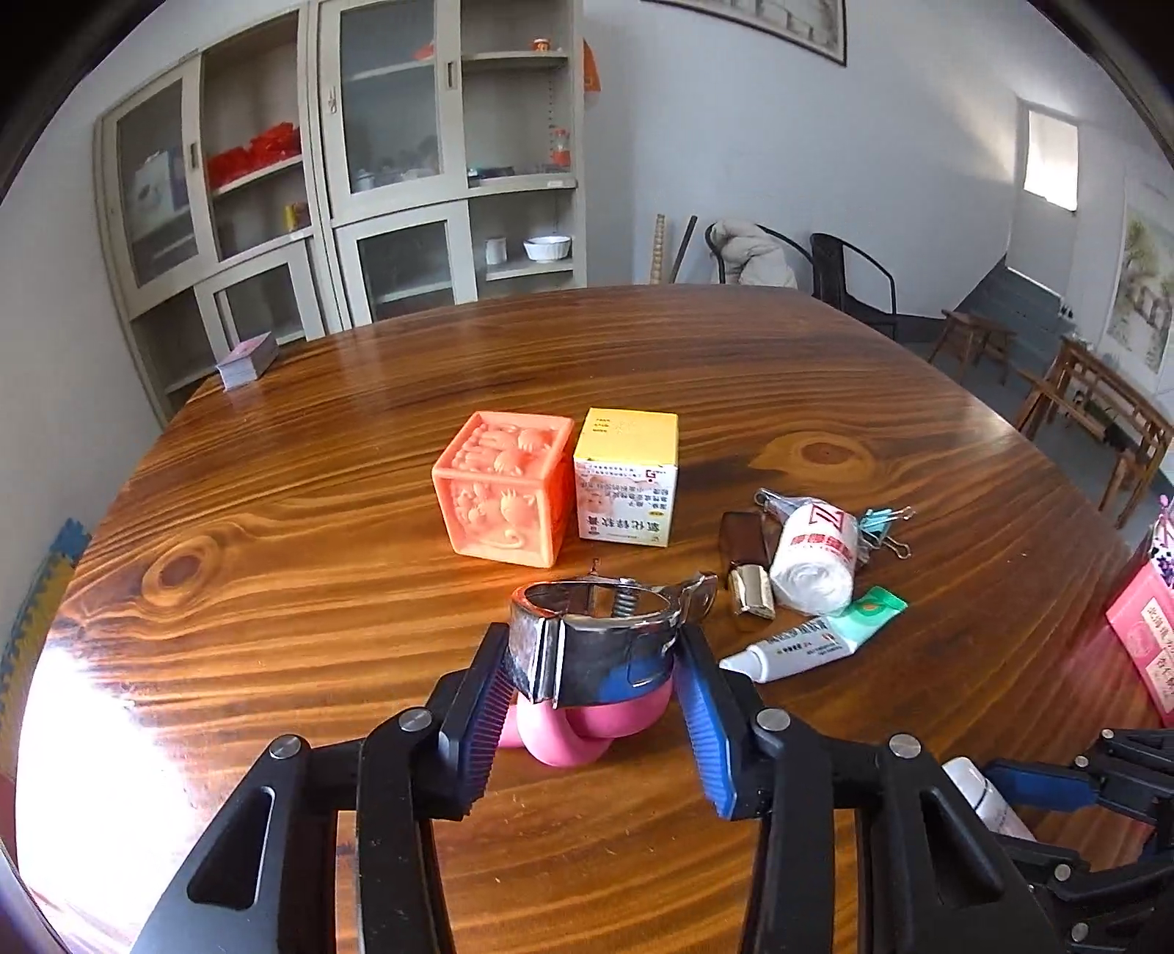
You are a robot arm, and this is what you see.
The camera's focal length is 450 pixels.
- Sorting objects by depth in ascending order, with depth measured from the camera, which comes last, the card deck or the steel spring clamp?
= the card deck
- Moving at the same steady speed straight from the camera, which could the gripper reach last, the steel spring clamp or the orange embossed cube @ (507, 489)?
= the orange embossed cube
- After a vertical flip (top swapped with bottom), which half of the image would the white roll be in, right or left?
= right
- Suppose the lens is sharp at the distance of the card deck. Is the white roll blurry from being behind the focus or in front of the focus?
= in front of the focus
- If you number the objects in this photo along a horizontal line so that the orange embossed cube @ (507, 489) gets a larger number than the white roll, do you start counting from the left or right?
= right
